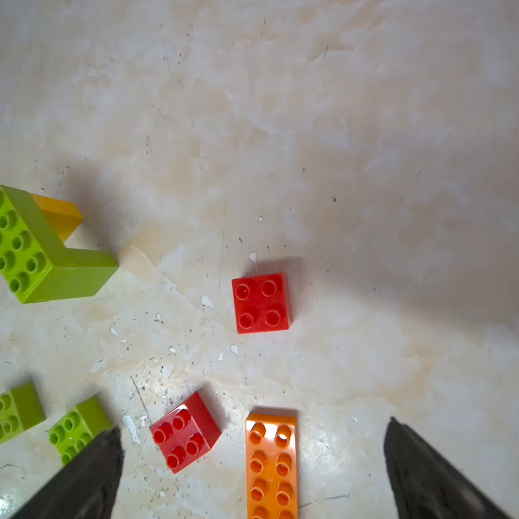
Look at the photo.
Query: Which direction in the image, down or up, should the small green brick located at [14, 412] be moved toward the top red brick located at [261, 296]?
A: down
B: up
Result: B
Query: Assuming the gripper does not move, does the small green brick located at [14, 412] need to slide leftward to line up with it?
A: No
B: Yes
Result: A
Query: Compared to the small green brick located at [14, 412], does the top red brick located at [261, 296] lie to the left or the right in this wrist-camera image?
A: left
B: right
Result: B
